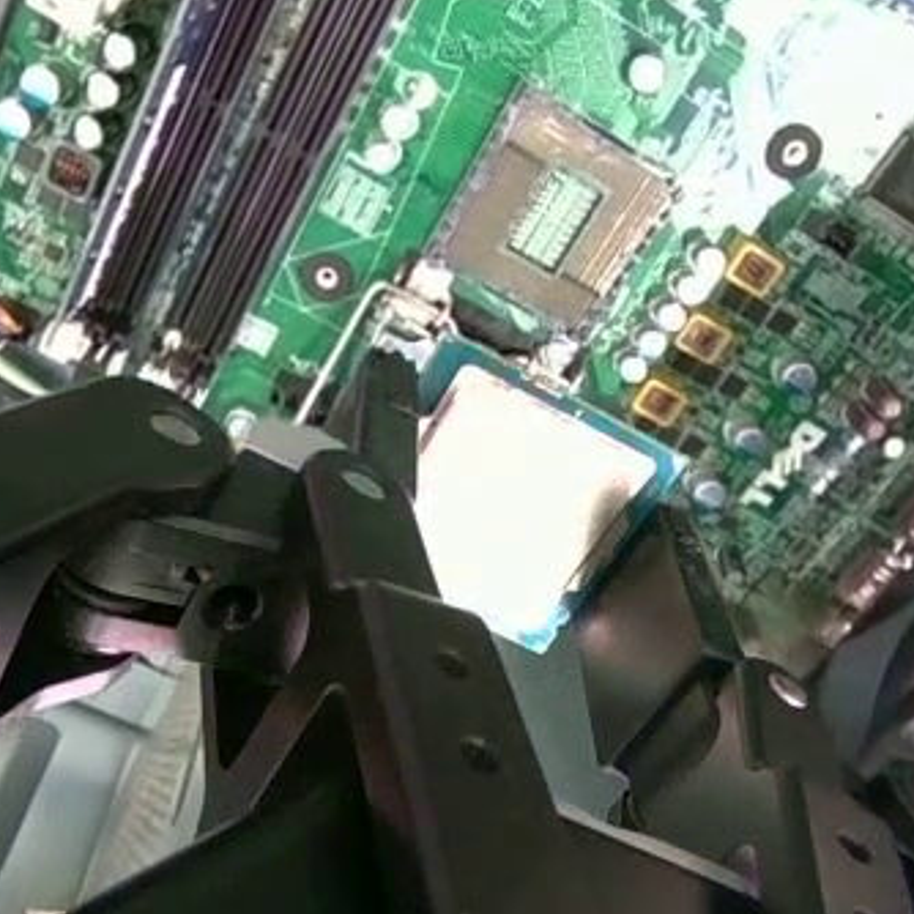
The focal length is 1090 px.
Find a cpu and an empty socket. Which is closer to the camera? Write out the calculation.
Cpu: pixel (524, 493), depth ~ 14.8 cm
Empty socket: pixel (545, 195), depth ~ 23.5 cm
Depths: 14.8 < 23.5
Closer to the camera: cpu
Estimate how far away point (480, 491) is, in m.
0.147
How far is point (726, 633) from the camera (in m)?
0.129
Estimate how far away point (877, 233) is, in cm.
24.0
